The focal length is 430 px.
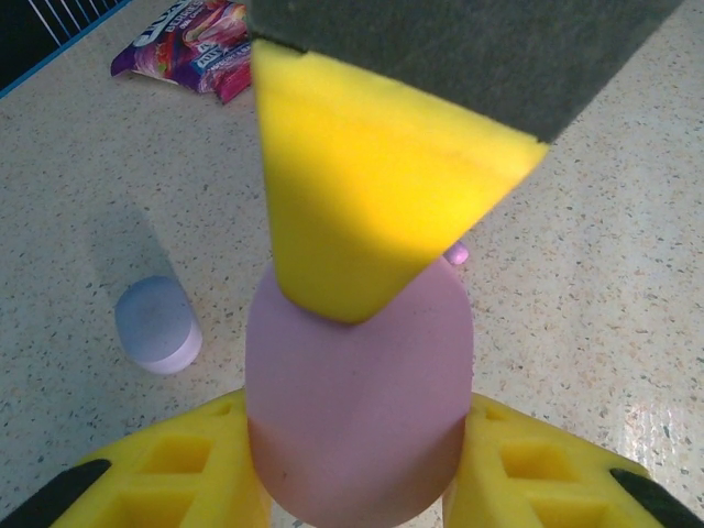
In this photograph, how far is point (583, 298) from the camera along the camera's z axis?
0.255m

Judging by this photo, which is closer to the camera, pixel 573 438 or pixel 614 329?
pixel 573 438

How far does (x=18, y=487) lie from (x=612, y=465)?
10.82 inches

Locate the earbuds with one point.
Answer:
(457,254)

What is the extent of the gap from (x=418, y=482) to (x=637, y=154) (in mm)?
340

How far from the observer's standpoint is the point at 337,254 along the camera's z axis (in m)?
0.060

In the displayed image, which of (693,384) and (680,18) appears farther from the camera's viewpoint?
(680,18)

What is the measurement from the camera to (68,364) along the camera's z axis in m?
0.256

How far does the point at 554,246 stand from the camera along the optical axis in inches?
10.91

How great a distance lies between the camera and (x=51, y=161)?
0.372 meters

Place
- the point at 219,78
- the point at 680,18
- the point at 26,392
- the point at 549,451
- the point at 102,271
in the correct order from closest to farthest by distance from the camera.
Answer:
1. the point at 549,451
2. the point at 26,392
3. the point at 102,271
4. the point at 219,78
5. the point at 680,18

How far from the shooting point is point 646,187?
0.300 meters

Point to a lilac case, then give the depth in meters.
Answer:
(160, 325), 0.237 meters

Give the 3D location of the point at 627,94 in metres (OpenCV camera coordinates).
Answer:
(0.235, -0.144, 0.361)

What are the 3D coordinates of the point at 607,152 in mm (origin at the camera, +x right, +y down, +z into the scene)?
(195, -85, 323)

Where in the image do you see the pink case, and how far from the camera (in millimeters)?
[358,407], 72 millimeters

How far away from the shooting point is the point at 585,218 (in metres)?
0.289

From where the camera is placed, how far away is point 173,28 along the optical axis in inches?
16.21

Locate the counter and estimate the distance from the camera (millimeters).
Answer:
(594,275), 263 millimeters

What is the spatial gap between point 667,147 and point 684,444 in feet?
0.734

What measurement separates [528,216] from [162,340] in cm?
24.5
